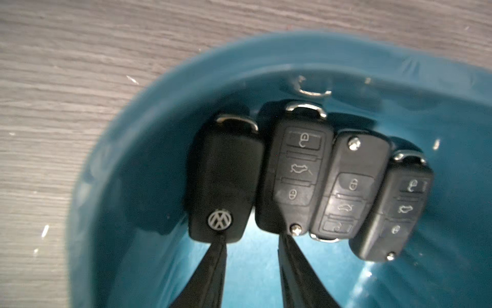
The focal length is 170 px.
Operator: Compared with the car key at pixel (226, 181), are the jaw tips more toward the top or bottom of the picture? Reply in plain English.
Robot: The jaw tips are nearer the bottom of the picture than the car key at pixel (226, 181).
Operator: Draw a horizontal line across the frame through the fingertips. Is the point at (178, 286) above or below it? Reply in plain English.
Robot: In the frame, the point at (178, 286) is below the fingertips.
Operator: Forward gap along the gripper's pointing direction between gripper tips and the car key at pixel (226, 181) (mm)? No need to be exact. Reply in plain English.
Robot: About 10 millimeters.
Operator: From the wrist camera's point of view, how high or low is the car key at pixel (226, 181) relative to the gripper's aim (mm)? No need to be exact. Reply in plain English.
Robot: 34 millimeters up relative to the gripper axis.
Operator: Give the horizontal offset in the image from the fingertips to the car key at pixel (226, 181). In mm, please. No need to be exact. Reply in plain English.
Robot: Maybe 12 millimeters left.
